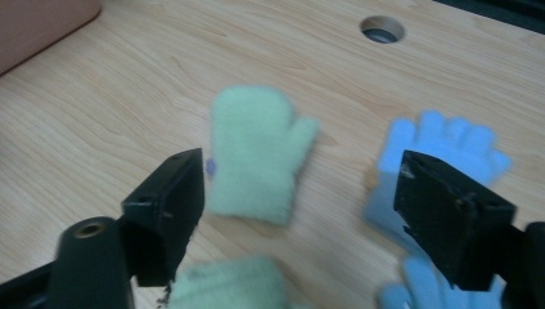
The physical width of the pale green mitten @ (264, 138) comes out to 7.1cm.
